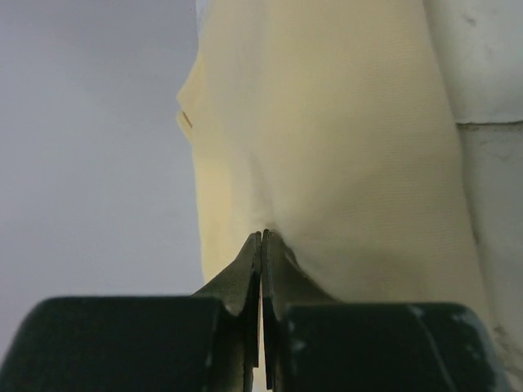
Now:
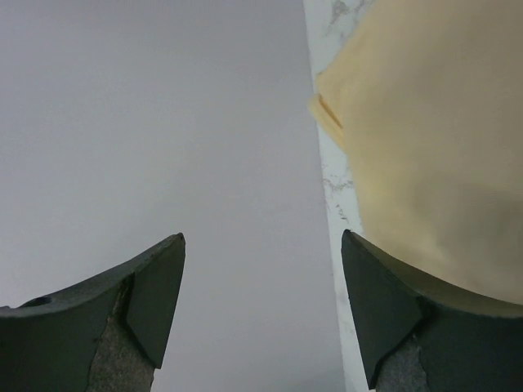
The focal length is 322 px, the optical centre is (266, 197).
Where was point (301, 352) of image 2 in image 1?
hidden
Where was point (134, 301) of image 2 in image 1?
on the gripper
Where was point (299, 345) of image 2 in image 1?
hidden
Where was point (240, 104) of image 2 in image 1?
[137, 114]
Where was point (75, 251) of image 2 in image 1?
out of view
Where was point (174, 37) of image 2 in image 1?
[80, 46]
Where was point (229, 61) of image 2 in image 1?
[130, 76]
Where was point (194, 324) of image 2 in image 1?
hidden
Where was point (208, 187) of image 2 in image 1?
[99, 184]
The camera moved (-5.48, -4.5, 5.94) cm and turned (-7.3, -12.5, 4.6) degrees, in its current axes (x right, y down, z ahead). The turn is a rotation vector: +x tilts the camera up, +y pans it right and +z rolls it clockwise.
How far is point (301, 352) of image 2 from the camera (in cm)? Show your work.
Match in image 1: hidden, so can't triangulate
Estimated depth ≈ 49.3 cm
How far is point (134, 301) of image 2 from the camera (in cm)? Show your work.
Match in image 1: it moves with the camera, so can't triangulate
Estimated depth ≈ 9.1 cm
